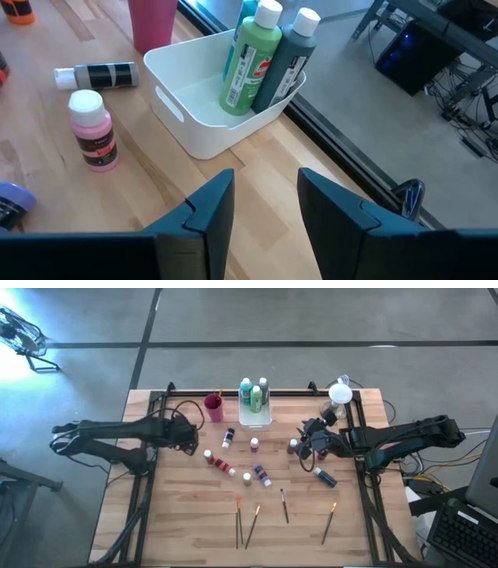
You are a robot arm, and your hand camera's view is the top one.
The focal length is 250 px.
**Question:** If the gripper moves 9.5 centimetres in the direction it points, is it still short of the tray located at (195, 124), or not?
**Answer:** yes

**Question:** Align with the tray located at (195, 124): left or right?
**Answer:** left

